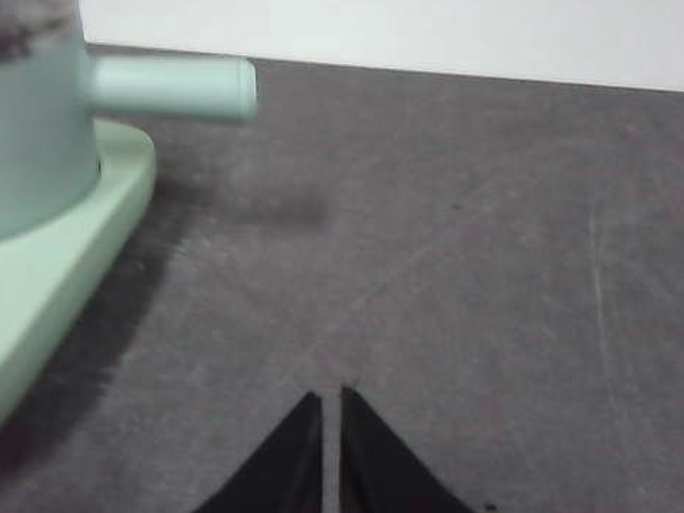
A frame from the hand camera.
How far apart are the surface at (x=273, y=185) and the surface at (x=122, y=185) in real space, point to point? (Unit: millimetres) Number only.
146
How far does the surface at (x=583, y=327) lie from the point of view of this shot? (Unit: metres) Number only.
0.366
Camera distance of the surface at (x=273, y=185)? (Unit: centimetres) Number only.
47.5
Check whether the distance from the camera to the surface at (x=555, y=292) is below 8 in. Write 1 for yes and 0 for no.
0
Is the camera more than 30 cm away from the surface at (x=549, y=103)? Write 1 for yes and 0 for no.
1
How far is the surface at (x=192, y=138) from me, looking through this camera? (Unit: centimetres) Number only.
52.7
